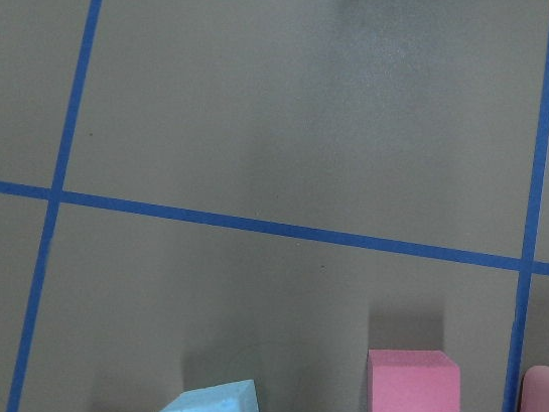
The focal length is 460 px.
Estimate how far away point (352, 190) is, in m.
0.393
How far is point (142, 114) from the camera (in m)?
0.405
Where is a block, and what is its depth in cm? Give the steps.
Location: (413, 385)
Edge pixels: (369, 402), (459, 402)
Apparent size = 459 - 369 = 90 px
True size ≈ 6.2 cm
Depth = focal length × true size / apparent size = 460 × 6.2 / 90 = 31.7 cm
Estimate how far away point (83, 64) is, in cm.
41.1
